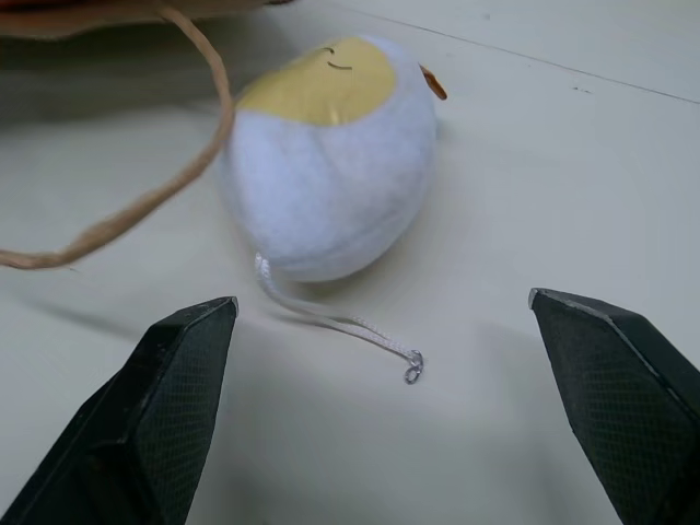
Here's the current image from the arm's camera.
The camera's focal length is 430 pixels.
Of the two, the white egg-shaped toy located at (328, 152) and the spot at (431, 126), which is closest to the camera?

the white egg-shaped toy located at (328, 152)

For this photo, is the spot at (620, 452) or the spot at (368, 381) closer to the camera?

the spot at (620, 452)

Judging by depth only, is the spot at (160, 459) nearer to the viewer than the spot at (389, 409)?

yep

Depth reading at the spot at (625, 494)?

about 6.9 centimetres

